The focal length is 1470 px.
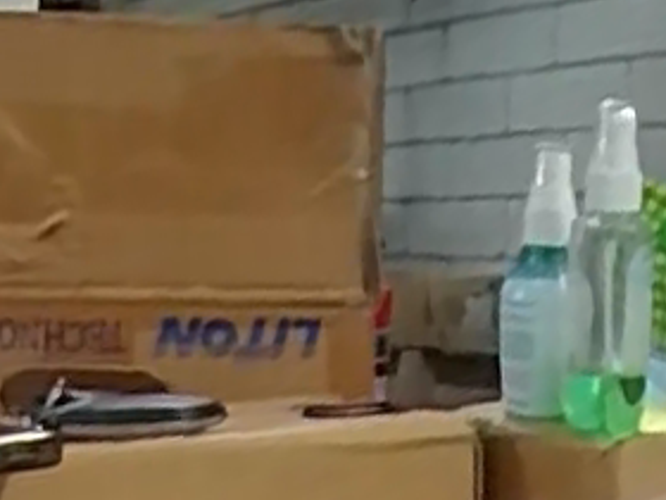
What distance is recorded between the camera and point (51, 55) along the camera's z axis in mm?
783

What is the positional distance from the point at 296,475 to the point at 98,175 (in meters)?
0.289

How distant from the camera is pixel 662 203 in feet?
2.408

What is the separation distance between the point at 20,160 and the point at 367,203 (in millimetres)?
197

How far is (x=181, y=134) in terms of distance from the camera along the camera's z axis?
2.726 feet

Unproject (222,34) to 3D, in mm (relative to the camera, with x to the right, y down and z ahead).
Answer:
(-63, -123, 851)

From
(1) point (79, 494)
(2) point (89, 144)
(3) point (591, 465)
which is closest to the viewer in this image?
(1) point (79, 494)

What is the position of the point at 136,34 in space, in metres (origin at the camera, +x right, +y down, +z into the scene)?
(-0.108, -0.119, 0.823)

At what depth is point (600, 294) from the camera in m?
0.634

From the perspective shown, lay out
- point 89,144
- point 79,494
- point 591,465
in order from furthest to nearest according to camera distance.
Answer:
point 89,144, point 591,465, point 79,494

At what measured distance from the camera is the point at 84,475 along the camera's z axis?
537 mm

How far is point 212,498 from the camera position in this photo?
1.839 ft

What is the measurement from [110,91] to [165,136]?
0.042 metres

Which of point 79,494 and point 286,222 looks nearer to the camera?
point 79,494

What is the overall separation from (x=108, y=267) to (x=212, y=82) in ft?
0.389

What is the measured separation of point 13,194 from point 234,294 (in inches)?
5.92

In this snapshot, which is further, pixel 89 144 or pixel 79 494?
pixel 89 144

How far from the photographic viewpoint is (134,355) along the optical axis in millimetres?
807

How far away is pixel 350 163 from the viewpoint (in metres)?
0.829

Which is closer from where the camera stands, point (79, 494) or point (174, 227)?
point (79, 494)

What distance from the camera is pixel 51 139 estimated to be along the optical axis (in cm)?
82.1

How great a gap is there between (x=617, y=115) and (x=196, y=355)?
0.295 meters

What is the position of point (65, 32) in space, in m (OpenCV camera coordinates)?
(-0.140, -0.115, 0.789)
